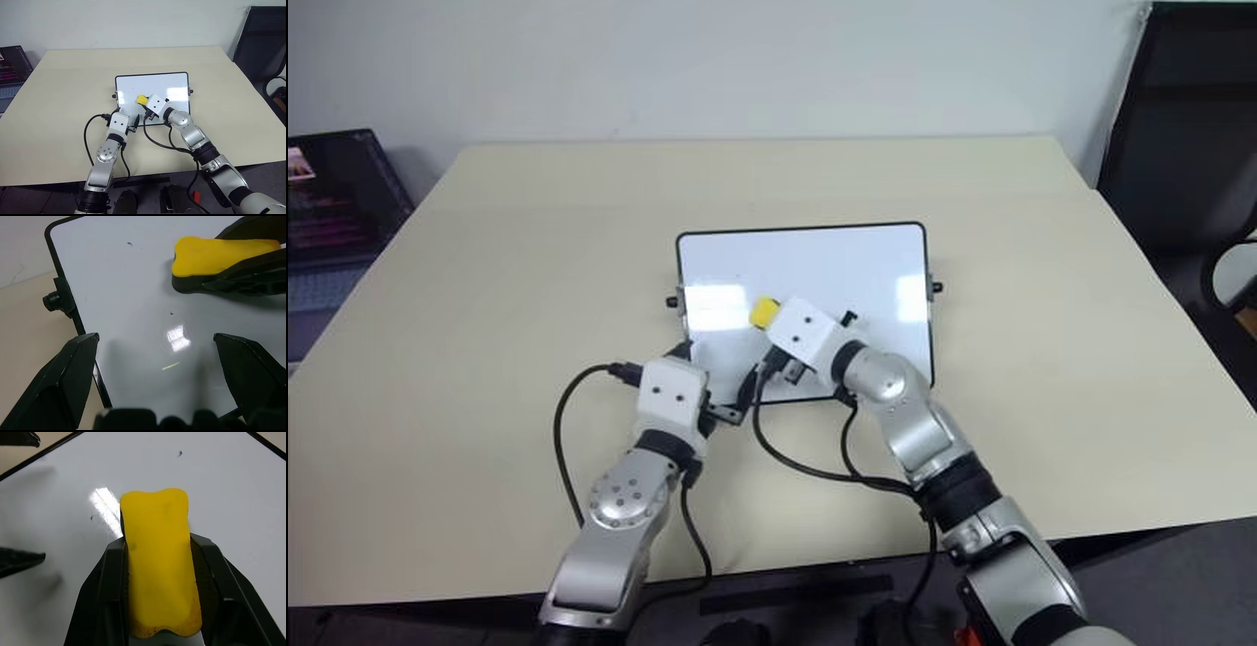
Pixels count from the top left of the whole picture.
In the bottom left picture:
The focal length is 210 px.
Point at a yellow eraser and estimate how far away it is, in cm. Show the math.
Location: (158, 555)
Endpoints: (154, 492), (167, 629)
Size in pixels = √((167 - 154)² + (629 - 492)²) = 138 px
Physical size ≈ 6.0 cm
Distance = focal length × physical size / size in pixels = 210 × 6.0 / 138 = 9.1 cm
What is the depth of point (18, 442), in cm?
12.0
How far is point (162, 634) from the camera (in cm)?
9.3
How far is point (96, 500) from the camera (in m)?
0.131
